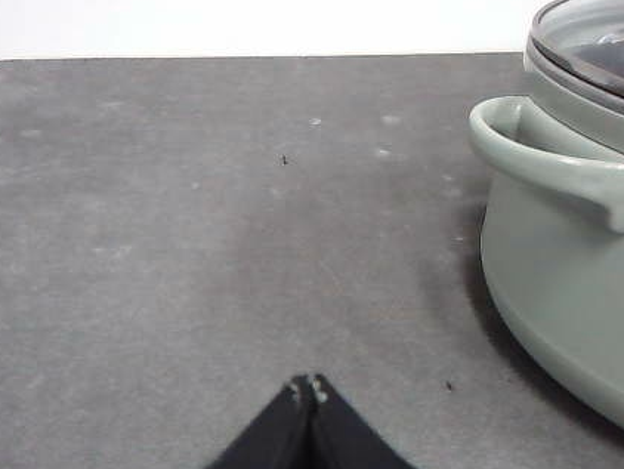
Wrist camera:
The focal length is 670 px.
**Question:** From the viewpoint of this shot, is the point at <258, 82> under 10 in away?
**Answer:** No.

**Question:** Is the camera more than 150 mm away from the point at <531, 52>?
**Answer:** Yes.

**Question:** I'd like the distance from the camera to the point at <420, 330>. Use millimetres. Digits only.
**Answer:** 336

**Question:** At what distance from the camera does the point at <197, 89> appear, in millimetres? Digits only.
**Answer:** 661

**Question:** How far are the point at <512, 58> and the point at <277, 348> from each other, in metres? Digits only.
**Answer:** 0.526

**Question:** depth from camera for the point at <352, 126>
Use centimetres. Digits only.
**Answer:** 57.4

